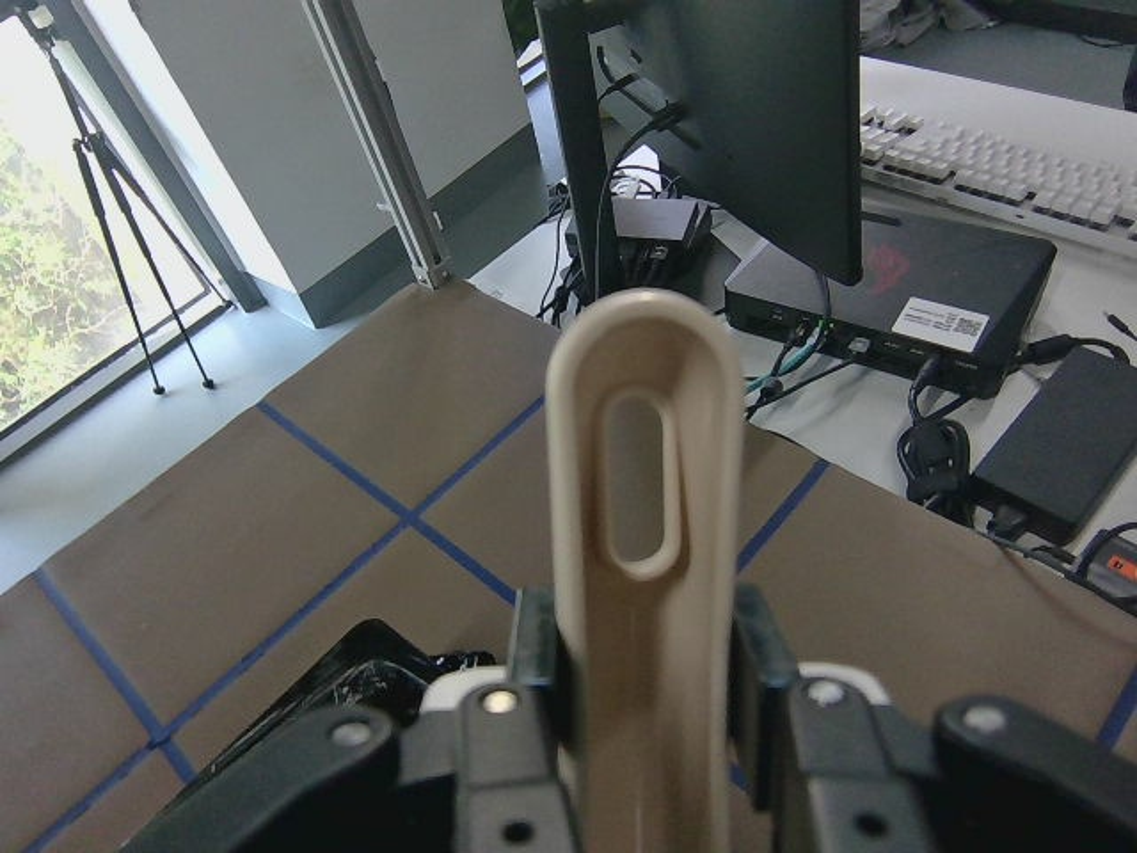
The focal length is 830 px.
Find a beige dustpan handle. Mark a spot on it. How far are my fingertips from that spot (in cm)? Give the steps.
Where the fingertips would meet: at (642, 625), depth ≈ 15.9 cm
Beige dustpan handle: at (645, 377), depth ≈ 14.4 cm
Forward = object depth - fingertip depth = 14.4 - 15.9 = -1.5 cm
Right of the fingertips ≈ 0.0 cm
Down from the fingertips ≈ -4.7 cm
Straight-line distance = sqrt(forward^2 + right^2 + down^2) = sqrt((-1.5)^2 + 0.0^2 + (-4.7)^2) = 4.9 cm
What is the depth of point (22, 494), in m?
1.925
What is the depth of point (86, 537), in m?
0.730
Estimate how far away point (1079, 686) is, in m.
0.498
